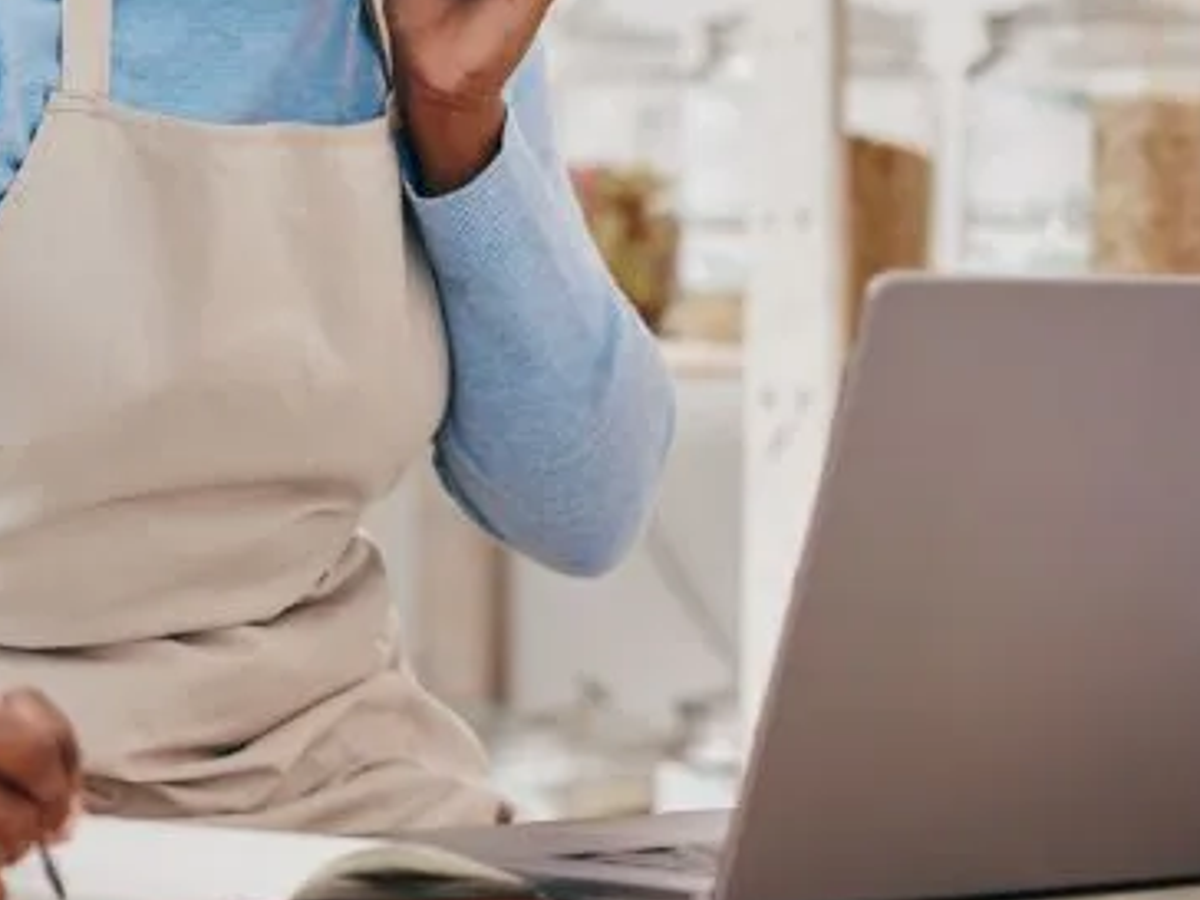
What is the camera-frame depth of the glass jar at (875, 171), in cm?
293.4
